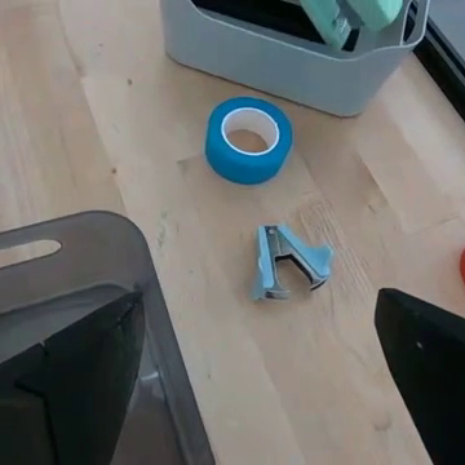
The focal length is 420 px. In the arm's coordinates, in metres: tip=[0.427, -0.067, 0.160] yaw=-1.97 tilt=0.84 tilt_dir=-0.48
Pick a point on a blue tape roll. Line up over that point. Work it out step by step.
Blue tape roll: at (247, 114)
Where the gripper would land: (212, 388)
Gap right in the picture ≈ 0.023 m
Gap up in the picture ≈ 0.191 m
Picture right, in the arm's axes = (cos(yaw), sin(yaw)) = (cos(-1.97), sin(-1.97)) = (-0.389, -0.921)
Picture up, in the arm's axes = (-sin(yaw), cos(yaw)) = (0.921, -0.389)
Move = gap right × picture right + gap up × picture up = 0.023 × (-0.389, -0.921) + 0.191 × (0.921, -0.389) = (0.167, -0.095) m
New position = tip + move = (0.427, -0.067) + (0.167, -0.095) = (0.594, -0.162) m
Length of the move = √(0.167² + (-0.095)²) = 0.192 m
Lined up to begin with (within 0.02 m)? 0.192 ≥ 0.02, so no
